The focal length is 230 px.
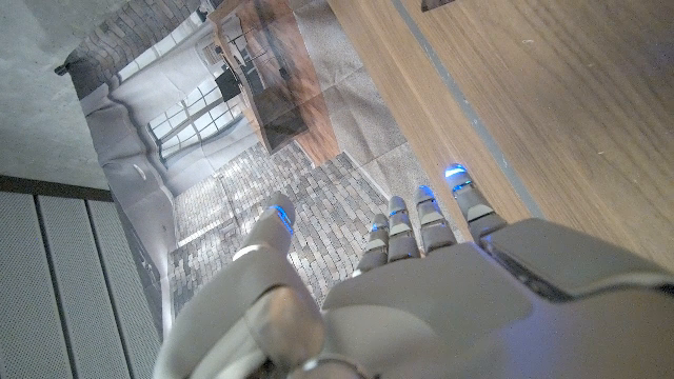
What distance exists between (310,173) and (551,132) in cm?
48.1

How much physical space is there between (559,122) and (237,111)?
2.241 feet

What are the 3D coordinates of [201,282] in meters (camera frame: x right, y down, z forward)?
(-0.371, 0.204, 0.635)

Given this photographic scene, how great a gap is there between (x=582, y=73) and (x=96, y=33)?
1.22 meters

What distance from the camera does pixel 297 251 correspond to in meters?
0.59

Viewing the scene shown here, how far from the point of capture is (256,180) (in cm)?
62.5

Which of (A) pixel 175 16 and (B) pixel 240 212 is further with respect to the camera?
(A) pixel 175 16

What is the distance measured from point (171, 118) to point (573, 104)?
2.849 feet

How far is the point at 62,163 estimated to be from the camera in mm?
1151

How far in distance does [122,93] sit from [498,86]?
3.250ft

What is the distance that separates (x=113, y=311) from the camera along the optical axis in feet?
3.82

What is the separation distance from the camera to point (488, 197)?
312 mm

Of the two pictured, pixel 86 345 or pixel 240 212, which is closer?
pixel 240 212

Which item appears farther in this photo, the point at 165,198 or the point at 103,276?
the point at 103,276

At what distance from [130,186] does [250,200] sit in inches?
15.63

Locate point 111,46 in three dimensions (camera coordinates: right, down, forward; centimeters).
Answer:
(-74.0, -46.2, 76.1)

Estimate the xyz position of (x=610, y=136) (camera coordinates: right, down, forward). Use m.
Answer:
(0.163, -0.036, 0.140)

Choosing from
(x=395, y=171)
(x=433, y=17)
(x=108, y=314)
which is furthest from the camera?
(x=108, y=314)

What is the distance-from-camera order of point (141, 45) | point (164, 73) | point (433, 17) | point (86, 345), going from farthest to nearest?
point (86, 345) > point (141, 45) > point (164, 73) > point (433, 17)

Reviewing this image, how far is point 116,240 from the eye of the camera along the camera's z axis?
52.51 inches

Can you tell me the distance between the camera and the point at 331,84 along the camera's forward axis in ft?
2.00

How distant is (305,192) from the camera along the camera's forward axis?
597 millimetres

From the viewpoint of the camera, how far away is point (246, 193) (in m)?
0.63
